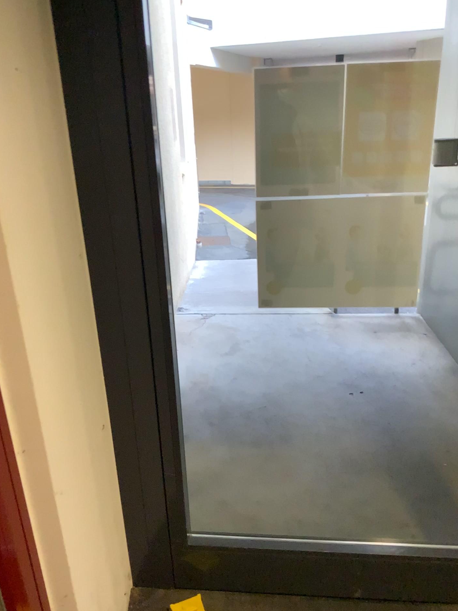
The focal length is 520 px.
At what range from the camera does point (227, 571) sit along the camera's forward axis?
170 centimetres

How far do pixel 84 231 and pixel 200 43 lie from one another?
7.93 ft

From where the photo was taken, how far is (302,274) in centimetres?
139

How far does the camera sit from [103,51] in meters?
1.16

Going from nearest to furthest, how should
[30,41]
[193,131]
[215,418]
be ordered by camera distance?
[30,41] → [215,418] → [193,131]

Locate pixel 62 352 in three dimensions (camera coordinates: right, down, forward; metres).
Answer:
(-0.37, 0.10, 1.15)

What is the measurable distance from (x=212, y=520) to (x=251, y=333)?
175 centimetres

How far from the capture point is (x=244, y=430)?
8.58ft

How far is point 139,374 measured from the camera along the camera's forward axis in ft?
4.81

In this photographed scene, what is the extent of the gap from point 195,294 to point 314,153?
8.69 ft

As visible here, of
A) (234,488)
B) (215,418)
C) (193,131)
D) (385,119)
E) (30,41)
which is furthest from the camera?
(193,131)

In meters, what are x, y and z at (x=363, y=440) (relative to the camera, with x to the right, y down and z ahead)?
(0.65, 0.65, 2.49)

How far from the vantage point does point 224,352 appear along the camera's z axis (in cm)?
339

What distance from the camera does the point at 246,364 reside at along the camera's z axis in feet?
10.6

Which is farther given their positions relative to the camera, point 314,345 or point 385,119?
point 314,345

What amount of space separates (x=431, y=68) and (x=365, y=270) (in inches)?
19.7

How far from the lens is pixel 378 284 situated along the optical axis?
4.53 feet

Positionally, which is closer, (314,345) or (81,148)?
(81,148)

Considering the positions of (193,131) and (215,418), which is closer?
(215,418)

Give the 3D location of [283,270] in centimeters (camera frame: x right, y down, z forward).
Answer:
(15, -10, 139)

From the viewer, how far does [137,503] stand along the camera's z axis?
164cm

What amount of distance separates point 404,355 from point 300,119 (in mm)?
2374

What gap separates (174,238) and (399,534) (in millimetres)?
2260
